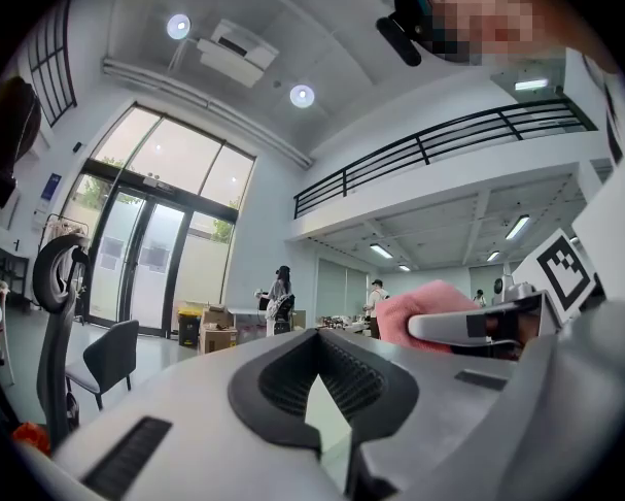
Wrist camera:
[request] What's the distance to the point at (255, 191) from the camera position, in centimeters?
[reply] Approximately 353.6cm.
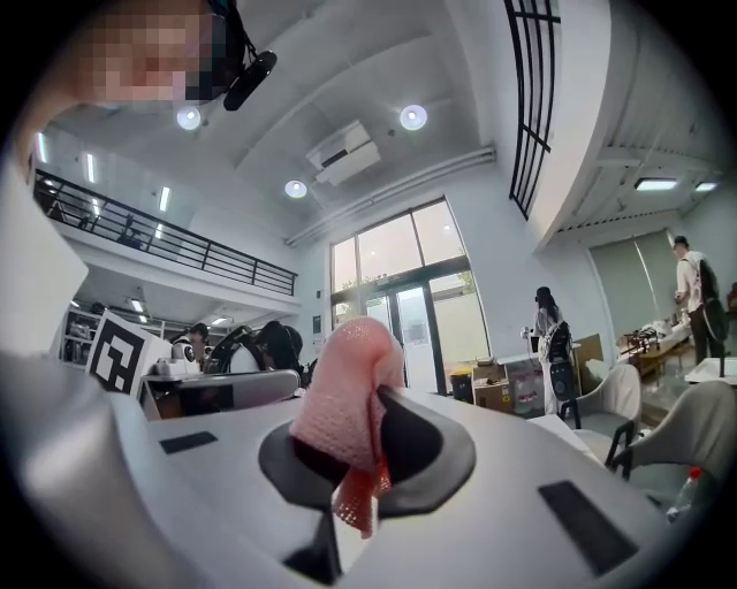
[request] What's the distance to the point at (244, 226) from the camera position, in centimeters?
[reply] Approximately 400.3cm.
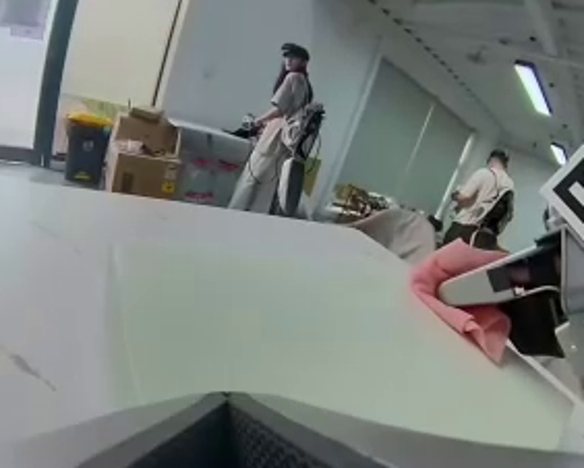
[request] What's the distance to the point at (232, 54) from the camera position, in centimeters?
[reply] Approximately 273.2cm.
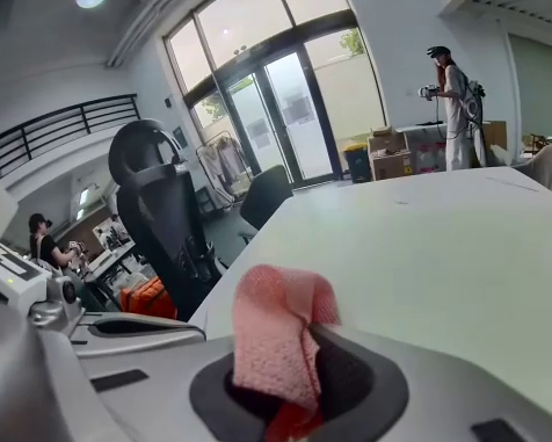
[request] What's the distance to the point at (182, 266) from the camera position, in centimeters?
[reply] Approximately 57.7cm.
